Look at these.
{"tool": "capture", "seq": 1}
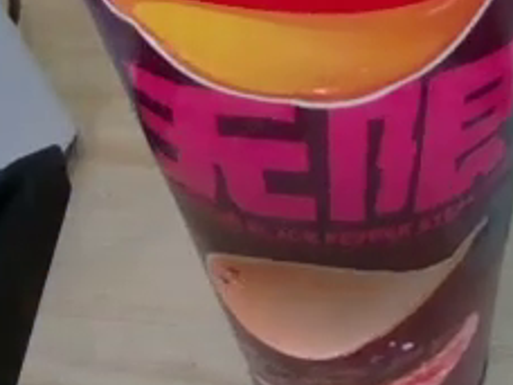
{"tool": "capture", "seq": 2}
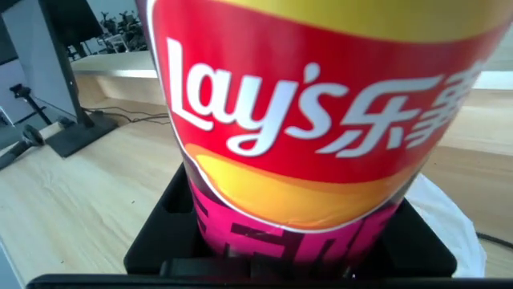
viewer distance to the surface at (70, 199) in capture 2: 0.512 meters
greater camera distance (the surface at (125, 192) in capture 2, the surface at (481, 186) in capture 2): the surface at (125, 192) in capture 2
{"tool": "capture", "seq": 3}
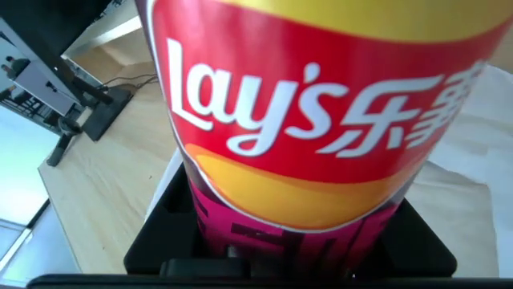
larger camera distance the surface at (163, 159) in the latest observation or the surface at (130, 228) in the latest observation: the surface at (163, 159) in the latest observation
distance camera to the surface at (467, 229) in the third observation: 0.187 meters
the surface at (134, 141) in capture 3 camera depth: 0.559 meters
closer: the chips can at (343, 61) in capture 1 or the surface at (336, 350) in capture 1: the chips can at (343, 61) in capture 1
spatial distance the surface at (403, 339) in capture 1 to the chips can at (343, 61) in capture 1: 0.070 meters
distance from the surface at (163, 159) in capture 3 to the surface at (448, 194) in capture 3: 0.402 meters
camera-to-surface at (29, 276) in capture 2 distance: 0.377 meters
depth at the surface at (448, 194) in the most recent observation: 0.208 meters
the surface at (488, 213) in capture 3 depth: 0.188 meters
